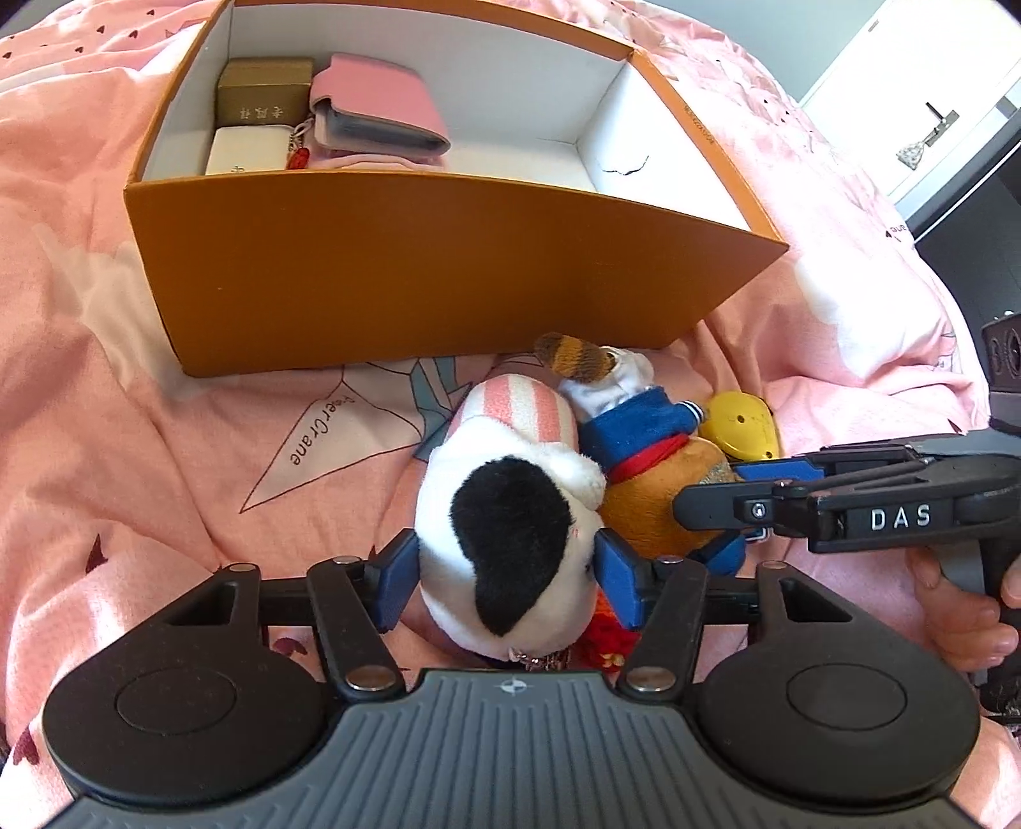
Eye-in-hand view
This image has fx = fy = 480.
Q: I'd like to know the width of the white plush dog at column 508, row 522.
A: About 5.9 centimeters.
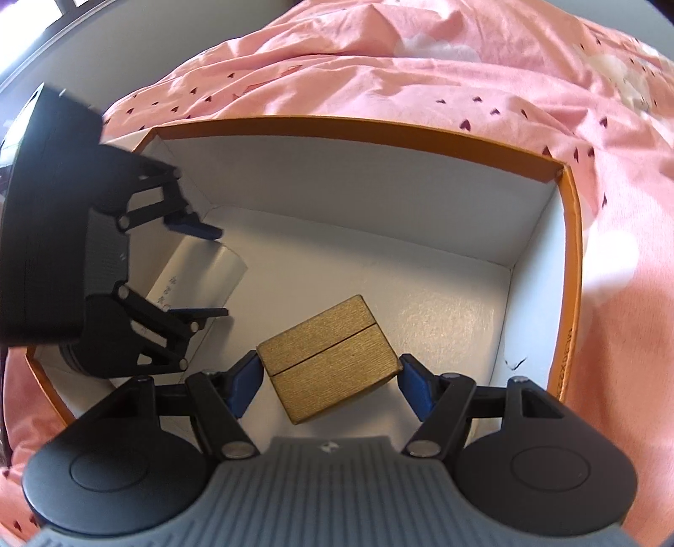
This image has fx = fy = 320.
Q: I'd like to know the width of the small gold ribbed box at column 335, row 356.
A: About 5.2 centimeters.
